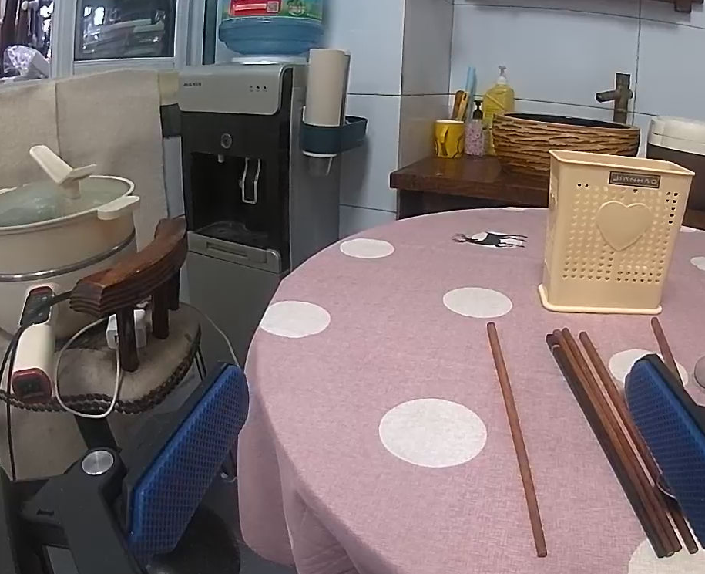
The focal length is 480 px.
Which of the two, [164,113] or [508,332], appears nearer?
[508,332]

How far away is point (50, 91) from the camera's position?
2.500ft

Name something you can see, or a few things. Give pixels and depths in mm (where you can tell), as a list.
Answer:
- water dispenser [243,165]
- round pink polka-dot table [404,389]: 350 mm
- cream perforated utensil holder [617,241]: 404 mm
- cream pot [50,241]: 508 mm

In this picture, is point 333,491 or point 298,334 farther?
point 298,334

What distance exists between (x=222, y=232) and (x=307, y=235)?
0.218 metres

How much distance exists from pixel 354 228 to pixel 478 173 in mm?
375

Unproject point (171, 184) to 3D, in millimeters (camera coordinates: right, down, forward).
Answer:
(-473, -247, 1134)

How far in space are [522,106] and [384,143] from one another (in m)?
0.510

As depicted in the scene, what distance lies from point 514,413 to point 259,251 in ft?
2.815

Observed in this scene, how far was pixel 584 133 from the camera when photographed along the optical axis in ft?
2.965

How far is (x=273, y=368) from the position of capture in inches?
14.95

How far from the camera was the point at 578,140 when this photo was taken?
0.914 metres

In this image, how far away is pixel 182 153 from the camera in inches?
43.38

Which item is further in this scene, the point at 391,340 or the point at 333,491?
the point at 391,340

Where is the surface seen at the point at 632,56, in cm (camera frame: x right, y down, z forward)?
(82.0, -67.8, 110.2)

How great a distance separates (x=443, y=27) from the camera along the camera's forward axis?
1258mm

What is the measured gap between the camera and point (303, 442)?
300 millimetres

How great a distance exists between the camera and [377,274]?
1.812 feet
